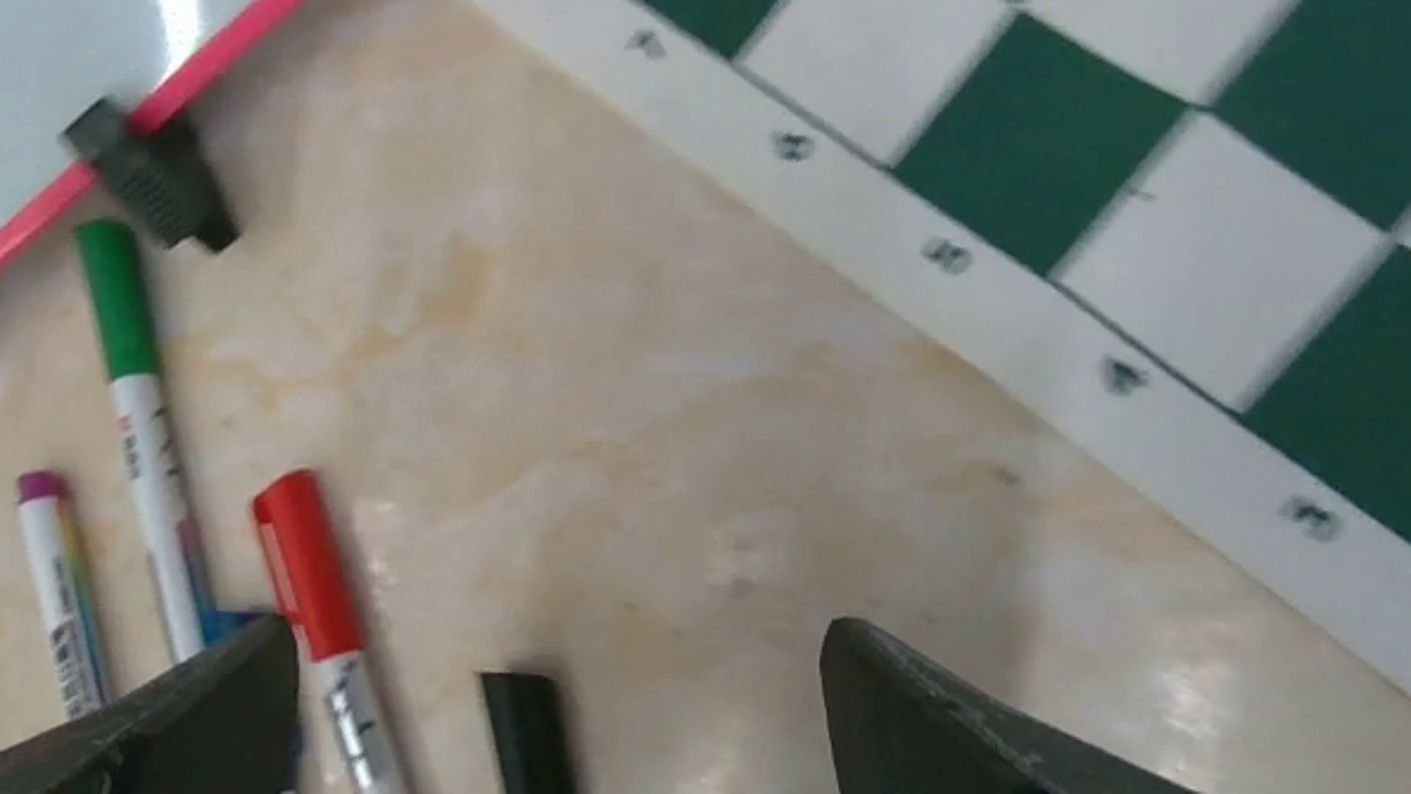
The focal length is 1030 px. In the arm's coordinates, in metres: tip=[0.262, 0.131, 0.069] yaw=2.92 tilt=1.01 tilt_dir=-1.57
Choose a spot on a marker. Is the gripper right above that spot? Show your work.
Marker: at (288, 517)
Going straight down, the gripper lands at: (660, 633)
Offset right in the image ≈ -0.078 m
Offset up in the image ≈ 0.024 m
Image right, in the arm's axes = (cos(yaw), sin(yaw)) = (cos(2.92), sin(2.92)) = (-0.976, 0.220)
Image up, in the arm's axes = (-sin(yaw), cos(yaw)) = (-0.220, -0.976)
Move = offset right · image right + offset up · image up = -0.078 · (-0.976, 0.220) + 0.024 · (-0.220, -0.976) = (0.071, -0.041) m
Target = tip + move = (0.262, 0.131) + (0.071, -0.041) = (0.333, 0.090) m
Length of the move = √(0.071² + (-0.041)²) = 0.082 m
Lined up (within 0.02 m)? 0.082 ≥ 0.02, so no
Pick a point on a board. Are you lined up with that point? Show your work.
Board: at (1184, 153)
Going straight down, the gripper lands at: (660, 633)
Offset right in the image ≈ 0.095 m
Offset up in the image ≈ 0.083 m
Image right, in the arm's axes = (cos(yaw), sin(yaw)) = (cos(2.92), sin(2.92)) = (-0.976, 0.220)
Image up, in the arm's axes = (-sin(yaw), cos(yaw)) = (-0.220, -0.976)
Move = offset right · image right + offset up · image up = 0.095 · (-0.976, 0.220) + 0.083 · (-0.220, -0.976) = (-0.111, -0.060) m
Target = tip + move = (0.262, 0.131) + (-0.111, -0.060) = (0.151, 0.071) m
Length of the move = √((-0.111)² + (-0.060)²) = 0.126 m
Lined up (within 0.02 m)? 0.126 ≥ 0.02, so no
